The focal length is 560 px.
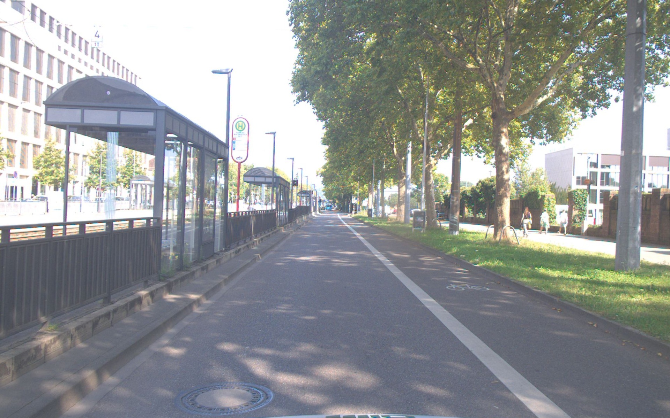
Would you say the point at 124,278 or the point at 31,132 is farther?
the point at 31,132

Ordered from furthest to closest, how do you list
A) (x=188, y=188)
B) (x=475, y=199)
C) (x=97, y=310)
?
(x=475, y=199) → (x=188, y=188) → (x=97, y=310)

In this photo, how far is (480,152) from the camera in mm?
50940

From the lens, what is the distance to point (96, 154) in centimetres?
7150

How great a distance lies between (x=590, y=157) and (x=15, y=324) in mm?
36933

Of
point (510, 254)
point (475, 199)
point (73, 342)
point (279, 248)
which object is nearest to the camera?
point (73, 342)

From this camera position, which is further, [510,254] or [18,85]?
[18,85]

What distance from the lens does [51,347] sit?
15.9ft

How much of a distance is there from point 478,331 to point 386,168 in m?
64.9

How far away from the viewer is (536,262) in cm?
1425

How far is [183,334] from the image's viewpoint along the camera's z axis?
6640 millimetres

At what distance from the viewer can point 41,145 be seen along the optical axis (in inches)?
2723

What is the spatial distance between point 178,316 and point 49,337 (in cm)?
231

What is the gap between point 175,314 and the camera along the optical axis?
7191mm

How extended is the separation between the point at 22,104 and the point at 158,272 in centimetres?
6674

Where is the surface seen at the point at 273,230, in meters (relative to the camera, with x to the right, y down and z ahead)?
(-3.14, 1.12, 26.44)

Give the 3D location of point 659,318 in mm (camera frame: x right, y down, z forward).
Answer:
(4011, 1359, 7094)

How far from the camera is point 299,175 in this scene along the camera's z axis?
51.0 meters

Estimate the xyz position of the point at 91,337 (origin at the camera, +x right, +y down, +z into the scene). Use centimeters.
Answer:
(-250, 126, 567)

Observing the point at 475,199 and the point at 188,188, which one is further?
the point at 475,199

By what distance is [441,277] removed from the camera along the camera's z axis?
1233 cm

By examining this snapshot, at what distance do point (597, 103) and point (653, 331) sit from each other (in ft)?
79.3

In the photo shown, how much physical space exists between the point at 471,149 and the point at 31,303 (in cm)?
4803
